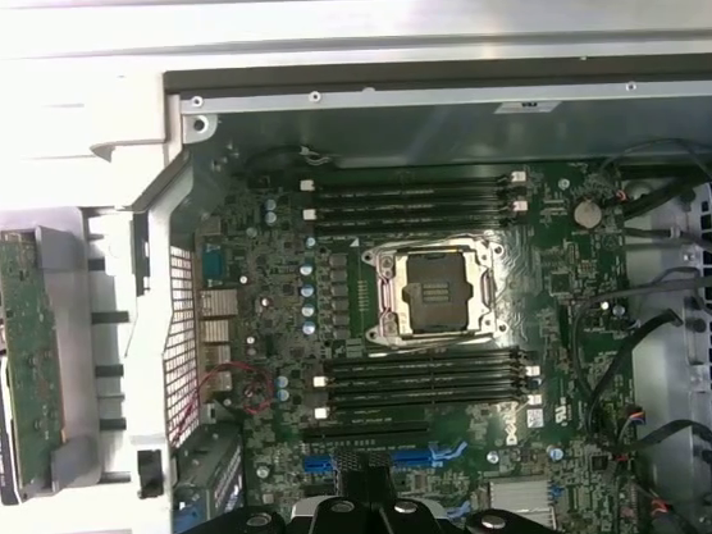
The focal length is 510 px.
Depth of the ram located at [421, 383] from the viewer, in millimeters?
about 360 millimeters
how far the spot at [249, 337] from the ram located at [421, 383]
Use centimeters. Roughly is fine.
about 13 centimeters
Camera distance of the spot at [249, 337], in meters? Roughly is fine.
about 0.36 meters
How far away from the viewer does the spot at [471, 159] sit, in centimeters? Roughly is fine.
about 36 centimeters
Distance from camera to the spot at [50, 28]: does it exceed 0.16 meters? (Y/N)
Y
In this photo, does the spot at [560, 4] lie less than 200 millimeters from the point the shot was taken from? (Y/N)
N
